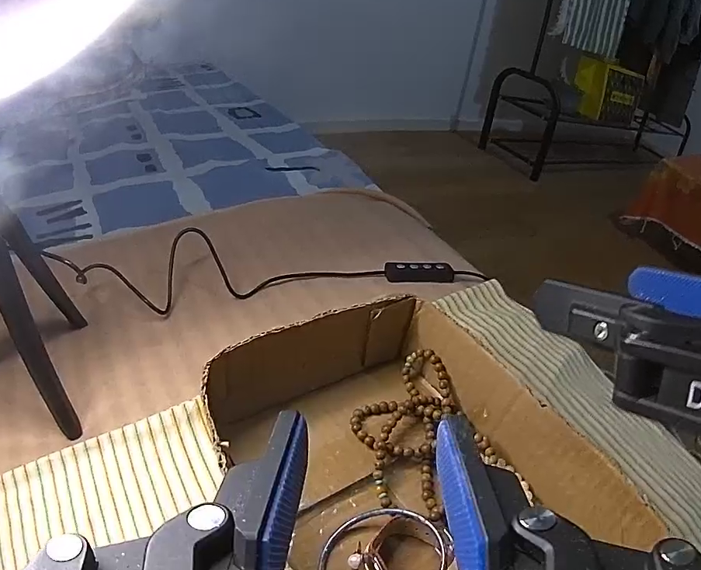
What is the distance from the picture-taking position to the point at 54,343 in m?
0.347

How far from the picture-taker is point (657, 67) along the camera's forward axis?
181.3 centimetres

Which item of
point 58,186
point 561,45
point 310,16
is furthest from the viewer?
point 561,45

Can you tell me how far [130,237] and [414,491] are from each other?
1.278 feet

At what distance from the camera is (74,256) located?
1.450 feet

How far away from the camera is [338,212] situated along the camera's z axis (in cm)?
57.4

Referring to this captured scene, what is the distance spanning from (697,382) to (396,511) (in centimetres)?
19.9

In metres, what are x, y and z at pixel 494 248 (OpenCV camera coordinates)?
(0.384, -0.099, 1.237)

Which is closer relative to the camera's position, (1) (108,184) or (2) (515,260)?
(1) (108,184)

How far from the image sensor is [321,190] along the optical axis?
25.15 inches

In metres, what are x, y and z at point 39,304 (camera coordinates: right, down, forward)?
(-0.291, 0.015, 0.379)

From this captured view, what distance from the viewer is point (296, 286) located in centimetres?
44.5

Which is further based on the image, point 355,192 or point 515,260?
point 515,260

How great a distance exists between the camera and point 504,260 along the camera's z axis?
119.3 centimetres

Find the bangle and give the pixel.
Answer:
(337,562)

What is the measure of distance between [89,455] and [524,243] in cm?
123.5

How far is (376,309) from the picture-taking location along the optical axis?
330 mm

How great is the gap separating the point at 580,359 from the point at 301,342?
0.263 m
